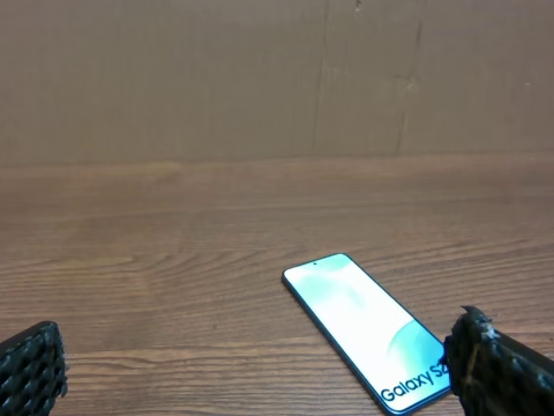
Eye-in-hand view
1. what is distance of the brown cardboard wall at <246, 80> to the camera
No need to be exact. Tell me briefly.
Around 22 inches.
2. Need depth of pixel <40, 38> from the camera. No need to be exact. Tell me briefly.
Around 19 inches.
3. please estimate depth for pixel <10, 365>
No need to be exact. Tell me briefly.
Somewhere near 3 inches.
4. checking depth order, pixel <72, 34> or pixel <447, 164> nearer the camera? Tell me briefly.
Closer: pixel <72, 34>
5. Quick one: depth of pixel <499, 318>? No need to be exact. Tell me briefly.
13 inches or so.
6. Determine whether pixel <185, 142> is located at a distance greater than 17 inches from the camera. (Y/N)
Y
